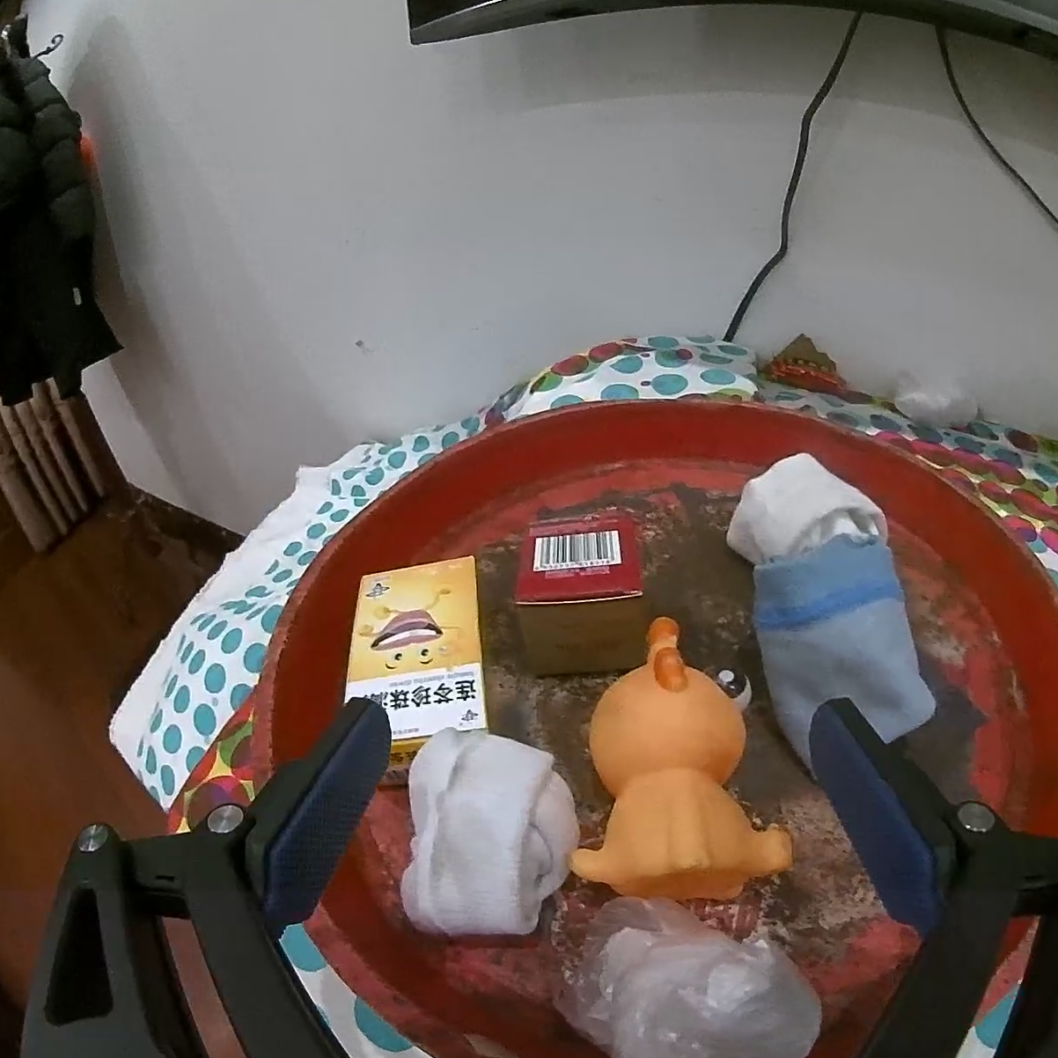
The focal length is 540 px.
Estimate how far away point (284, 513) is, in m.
0.568
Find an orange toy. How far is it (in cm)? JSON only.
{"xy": [668, 734], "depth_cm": 13.6}
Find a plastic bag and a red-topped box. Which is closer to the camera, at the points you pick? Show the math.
Plastic bag: pixel (697, 1012), depth ≈ 7.1 cm
Red-topped box: pixel (580, 595), depth ≈ 18.3 cm
Comparison: 7.1 < 18.3
Closer: plastic bag
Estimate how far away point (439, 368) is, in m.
0.570
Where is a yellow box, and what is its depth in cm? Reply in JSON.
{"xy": [414, 655], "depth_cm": 18.2}
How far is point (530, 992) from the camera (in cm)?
11.8
